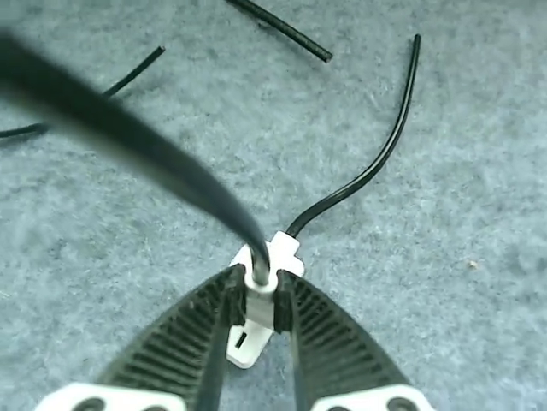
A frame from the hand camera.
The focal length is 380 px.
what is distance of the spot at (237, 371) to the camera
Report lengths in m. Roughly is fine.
It's 0.17 m away.
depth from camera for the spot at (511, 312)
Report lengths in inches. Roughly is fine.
Maybe 6 in.
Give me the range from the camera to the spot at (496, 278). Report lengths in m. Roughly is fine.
Looks like 0.17 m.
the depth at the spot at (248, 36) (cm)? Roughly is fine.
Approximately 21 cm.
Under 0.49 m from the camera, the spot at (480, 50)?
Yes
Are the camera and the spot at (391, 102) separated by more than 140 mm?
Yes
